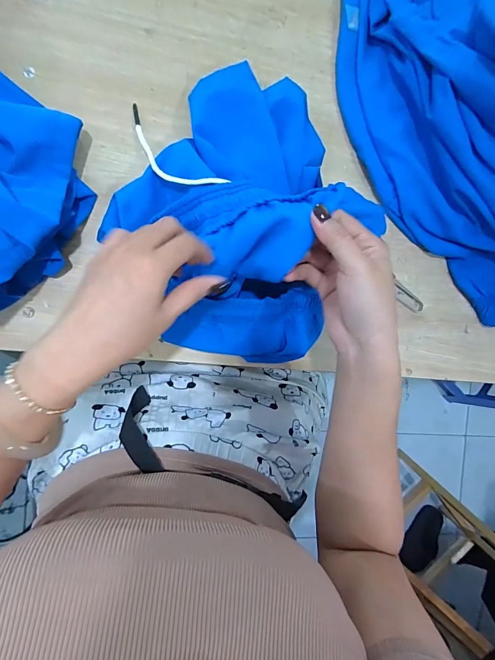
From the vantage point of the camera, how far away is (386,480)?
1.019 ft

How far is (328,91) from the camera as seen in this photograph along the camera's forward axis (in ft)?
1.384

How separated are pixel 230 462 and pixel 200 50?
0.470m

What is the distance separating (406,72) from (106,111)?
0.346m

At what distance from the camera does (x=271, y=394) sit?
47.6 cm

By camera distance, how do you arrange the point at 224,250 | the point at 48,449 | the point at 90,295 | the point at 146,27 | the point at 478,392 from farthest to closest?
1. the point at 478,392
2. the point at 146,27
3. the point at 224,250
4. the point at 48,449
5. the point at 90,295

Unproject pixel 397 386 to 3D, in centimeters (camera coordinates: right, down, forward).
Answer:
(12.7, 4.8, 28.8)

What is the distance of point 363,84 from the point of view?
1.380 ft

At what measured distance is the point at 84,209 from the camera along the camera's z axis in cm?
37.7

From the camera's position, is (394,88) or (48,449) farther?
(394,88)

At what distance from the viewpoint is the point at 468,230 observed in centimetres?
41.2

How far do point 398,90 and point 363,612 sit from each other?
1.756 ft

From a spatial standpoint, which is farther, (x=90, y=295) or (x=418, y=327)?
(x=418, y=327)

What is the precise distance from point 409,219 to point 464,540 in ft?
4.069

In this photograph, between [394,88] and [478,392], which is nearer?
[394,88]

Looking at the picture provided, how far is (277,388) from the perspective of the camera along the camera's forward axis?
49.3 cm

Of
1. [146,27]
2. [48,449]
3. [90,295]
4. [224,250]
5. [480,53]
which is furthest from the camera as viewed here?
[146,27]

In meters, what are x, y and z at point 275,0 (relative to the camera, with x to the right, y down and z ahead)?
(0.034, -0.392, 0.406)

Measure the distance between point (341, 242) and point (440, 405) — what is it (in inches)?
52.48

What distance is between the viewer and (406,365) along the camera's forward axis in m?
0.456

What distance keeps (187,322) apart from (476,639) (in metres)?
0.964

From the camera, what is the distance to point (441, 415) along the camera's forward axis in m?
1.357

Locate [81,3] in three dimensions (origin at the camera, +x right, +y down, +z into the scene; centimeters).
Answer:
(-18.2, -35.7, 37.3)
